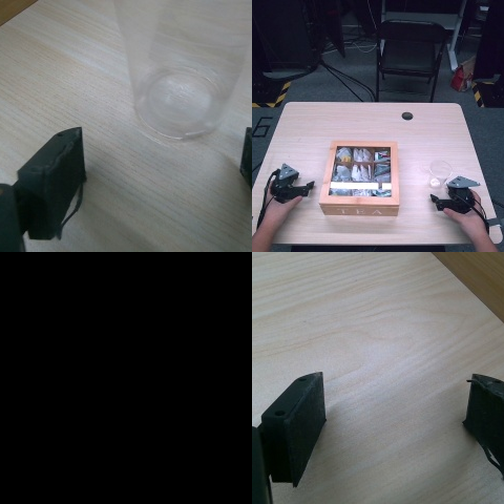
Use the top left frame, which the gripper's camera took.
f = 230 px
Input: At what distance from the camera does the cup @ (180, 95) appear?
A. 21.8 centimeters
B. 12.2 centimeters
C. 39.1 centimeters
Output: B.
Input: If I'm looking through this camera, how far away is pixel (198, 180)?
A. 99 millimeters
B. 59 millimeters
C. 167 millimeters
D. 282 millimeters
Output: A.
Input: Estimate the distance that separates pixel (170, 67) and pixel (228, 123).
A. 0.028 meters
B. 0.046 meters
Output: B.
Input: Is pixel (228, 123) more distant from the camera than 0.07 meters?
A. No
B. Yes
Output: B.
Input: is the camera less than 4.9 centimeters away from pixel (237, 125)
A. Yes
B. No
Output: B.
